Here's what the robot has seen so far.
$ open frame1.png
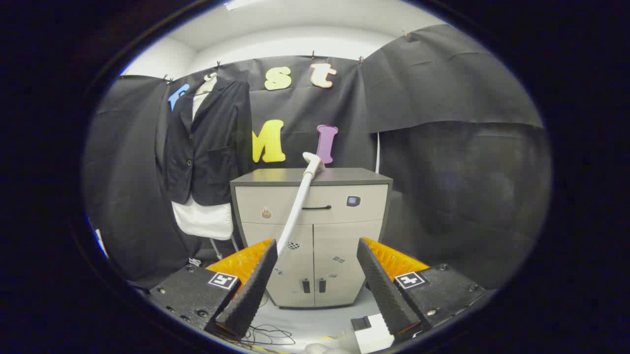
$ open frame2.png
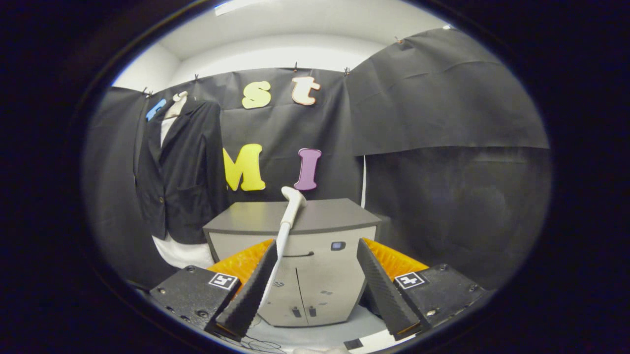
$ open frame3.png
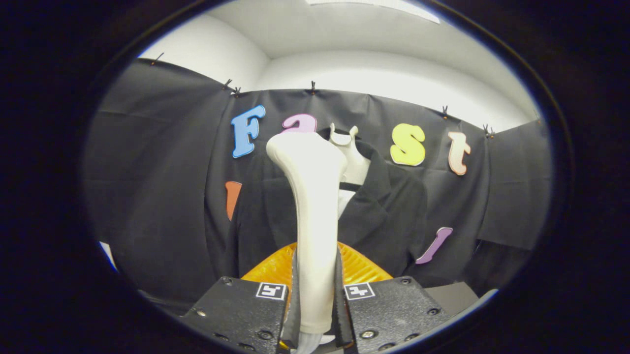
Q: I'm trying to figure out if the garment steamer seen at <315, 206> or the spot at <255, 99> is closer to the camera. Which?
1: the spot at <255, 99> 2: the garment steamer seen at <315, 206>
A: 2
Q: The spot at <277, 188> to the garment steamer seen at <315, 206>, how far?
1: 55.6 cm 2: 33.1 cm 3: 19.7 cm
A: 3
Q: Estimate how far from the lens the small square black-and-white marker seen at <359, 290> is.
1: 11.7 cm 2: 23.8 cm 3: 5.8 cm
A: 3
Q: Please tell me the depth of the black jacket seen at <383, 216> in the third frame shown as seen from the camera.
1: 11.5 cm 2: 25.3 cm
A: 2
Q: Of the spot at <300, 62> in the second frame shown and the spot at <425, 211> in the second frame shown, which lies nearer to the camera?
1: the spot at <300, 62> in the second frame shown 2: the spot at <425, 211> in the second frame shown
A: 2
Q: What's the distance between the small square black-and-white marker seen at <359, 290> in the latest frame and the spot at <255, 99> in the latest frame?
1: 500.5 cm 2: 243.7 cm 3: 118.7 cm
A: 3
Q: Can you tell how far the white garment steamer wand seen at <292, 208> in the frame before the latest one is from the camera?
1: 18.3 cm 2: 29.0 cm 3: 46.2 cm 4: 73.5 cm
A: 3
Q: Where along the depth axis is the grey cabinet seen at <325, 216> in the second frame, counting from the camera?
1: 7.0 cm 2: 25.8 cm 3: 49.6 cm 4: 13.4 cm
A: 3
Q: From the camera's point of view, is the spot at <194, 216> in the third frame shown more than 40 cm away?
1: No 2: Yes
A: 2
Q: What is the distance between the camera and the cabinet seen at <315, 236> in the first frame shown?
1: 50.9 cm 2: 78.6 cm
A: 1
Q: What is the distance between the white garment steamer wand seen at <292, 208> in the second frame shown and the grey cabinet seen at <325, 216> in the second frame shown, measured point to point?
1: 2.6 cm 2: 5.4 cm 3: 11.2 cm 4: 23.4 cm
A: 3
